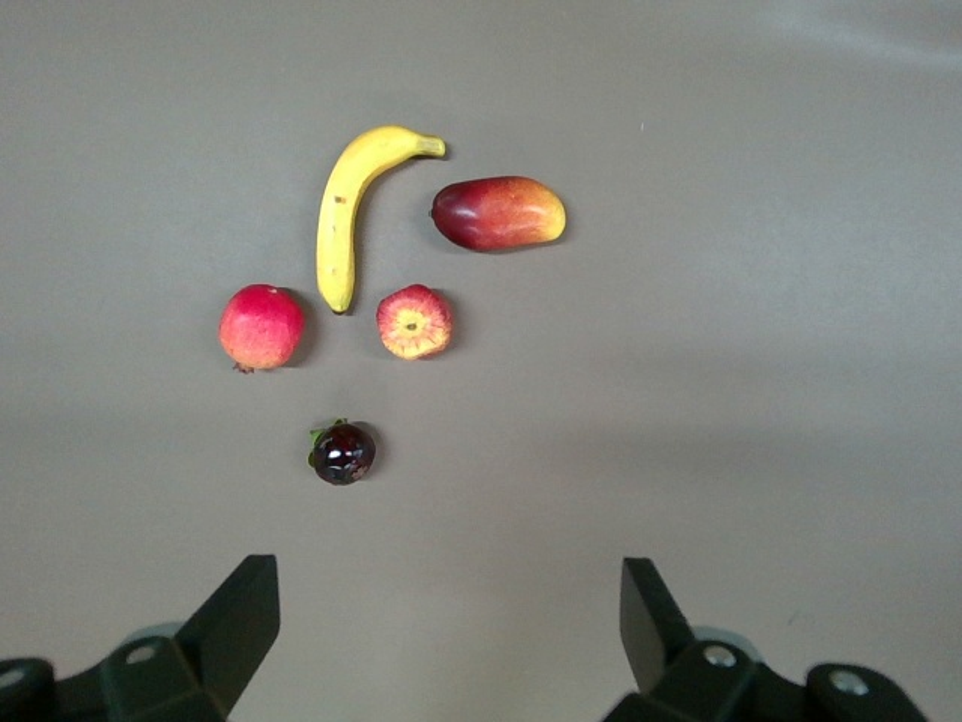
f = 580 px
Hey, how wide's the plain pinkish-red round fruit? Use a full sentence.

The span of the plain pinkish-red round fruit from edge to edge is 7.3 centimetres.

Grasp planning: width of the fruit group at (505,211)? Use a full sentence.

In reality, the fruit group at (505,211) is 6.3 centimetres wide.

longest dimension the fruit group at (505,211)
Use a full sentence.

The actual length of the fruit group at (505,211) is close to 11.5 centimetres.

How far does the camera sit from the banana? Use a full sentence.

In this image, the depth of the banana is roughly 53.7 centimetres.

